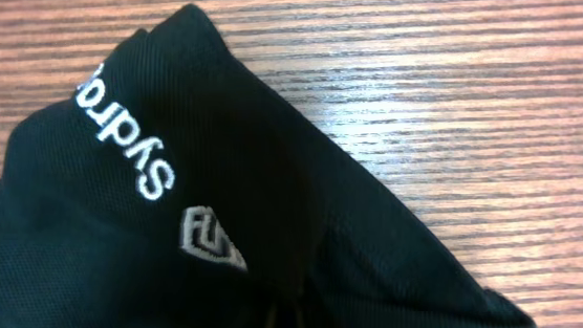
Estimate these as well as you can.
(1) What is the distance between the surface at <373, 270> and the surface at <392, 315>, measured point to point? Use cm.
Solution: 1.3 cm
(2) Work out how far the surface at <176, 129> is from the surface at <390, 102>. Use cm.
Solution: 6.7 cm
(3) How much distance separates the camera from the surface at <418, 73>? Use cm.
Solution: 11.1 cm
